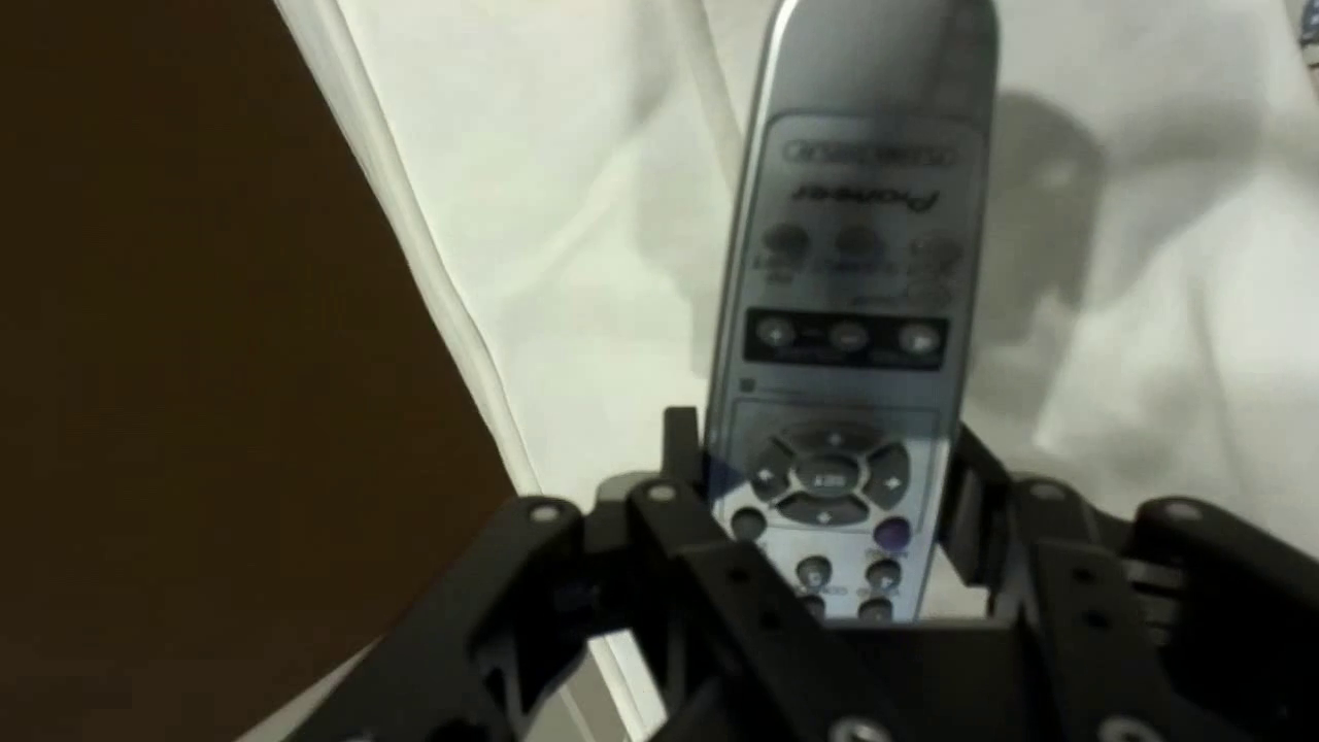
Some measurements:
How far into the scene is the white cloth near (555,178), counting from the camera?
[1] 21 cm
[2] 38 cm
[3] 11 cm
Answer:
1
